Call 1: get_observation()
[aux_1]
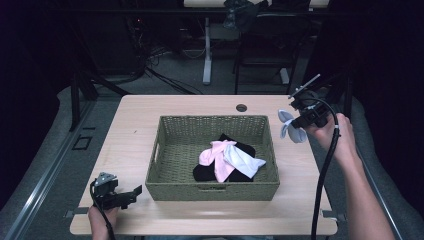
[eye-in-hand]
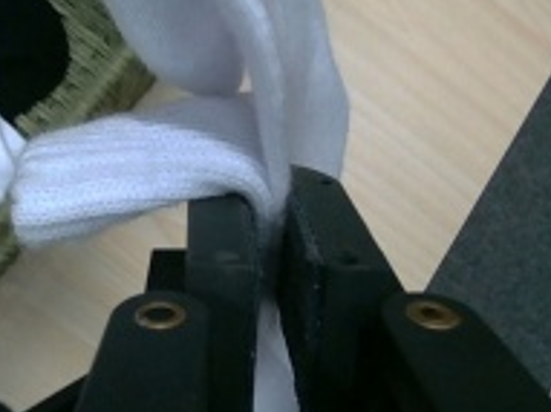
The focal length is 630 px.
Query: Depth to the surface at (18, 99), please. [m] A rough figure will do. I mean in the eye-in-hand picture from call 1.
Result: 0.28 meters
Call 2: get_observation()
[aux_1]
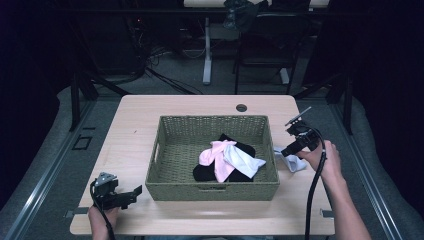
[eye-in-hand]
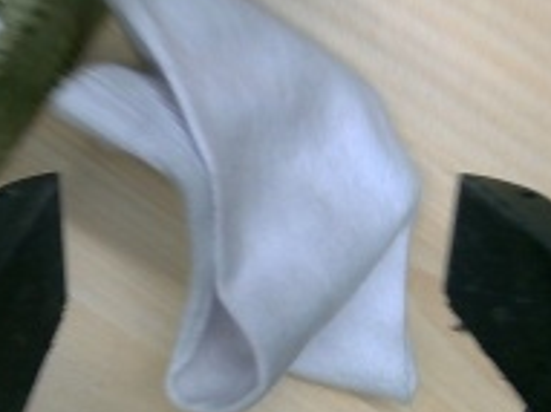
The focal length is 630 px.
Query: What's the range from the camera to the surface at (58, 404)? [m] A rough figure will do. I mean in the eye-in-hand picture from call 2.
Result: 0.19 meters
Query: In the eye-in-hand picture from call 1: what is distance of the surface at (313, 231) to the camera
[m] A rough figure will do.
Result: 0.09 meters
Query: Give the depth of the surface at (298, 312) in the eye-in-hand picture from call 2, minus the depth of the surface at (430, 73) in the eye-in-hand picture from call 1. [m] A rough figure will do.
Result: -0.18 meters
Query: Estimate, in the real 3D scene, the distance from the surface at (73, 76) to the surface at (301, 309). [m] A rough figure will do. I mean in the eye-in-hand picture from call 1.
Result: 0.25 meters
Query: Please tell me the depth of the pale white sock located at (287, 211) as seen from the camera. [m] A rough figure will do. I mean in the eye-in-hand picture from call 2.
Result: 0.18 meters
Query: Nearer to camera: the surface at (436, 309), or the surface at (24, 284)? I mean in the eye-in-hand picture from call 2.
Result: the surface at (24, 284)
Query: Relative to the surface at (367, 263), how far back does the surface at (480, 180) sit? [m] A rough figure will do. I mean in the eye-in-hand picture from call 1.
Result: 0.29 meters
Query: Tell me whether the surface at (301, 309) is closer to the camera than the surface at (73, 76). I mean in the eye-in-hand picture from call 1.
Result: yes
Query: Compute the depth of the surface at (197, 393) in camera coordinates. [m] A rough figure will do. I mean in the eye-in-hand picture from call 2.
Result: 0.19 meters
